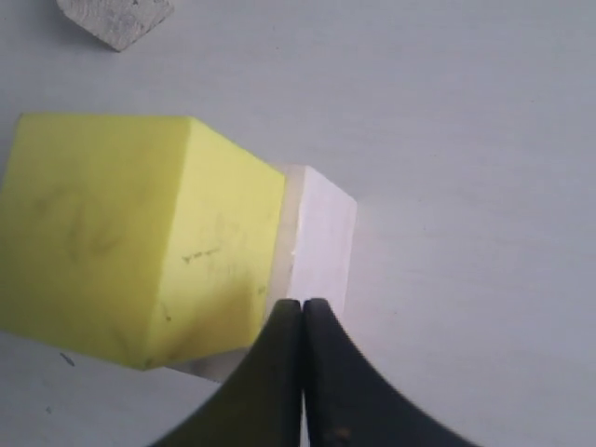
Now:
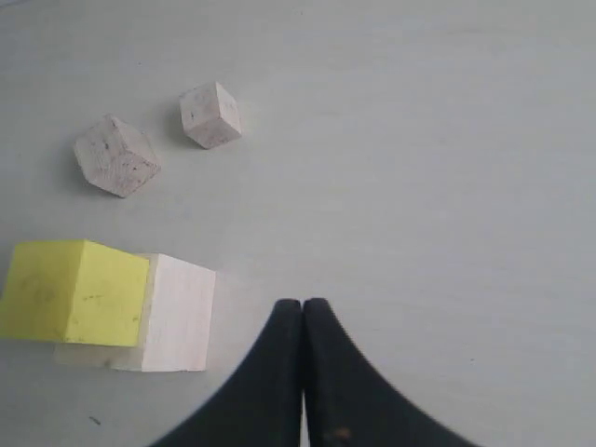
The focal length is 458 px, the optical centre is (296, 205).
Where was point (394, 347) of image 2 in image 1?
[547, 314]
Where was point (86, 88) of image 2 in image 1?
out of view
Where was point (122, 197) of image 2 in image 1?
[117, 51]
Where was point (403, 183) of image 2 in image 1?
[590, 46]
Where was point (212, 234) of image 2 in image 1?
[250, 112]
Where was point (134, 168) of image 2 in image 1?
[135, 0]
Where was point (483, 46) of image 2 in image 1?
out of view
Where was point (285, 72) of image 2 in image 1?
out of view
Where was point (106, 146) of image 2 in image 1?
out of view
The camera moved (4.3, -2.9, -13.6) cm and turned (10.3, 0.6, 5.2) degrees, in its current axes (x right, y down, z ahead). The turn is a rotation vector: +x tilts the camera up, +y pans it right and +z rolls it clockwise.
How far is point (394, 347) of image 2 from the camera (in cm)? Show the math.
In image 1: (547, 314)
Lens distortion: small
With the camera's turn undone = (547, 314) rotated by (-10.3, -0.6, -5.2) degrees = (568, 380)
Parallax in x = 568 - 394 = 174 px
Pixels from centre = 568 - 296 = 272 px
Depth = (focal length * move right - pixels from centre * move ahead) / parallax = (458 * 4.3 - 272 * (-13.6)) / 174 = (1969.4 - (-3699.2)) / 174 = 5668.6 / 174 = 32.6 cm
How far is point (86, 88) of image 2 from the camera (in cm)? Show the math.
In image 1: out of view, so can't triangulate
Depth ≈ 54.4 cm
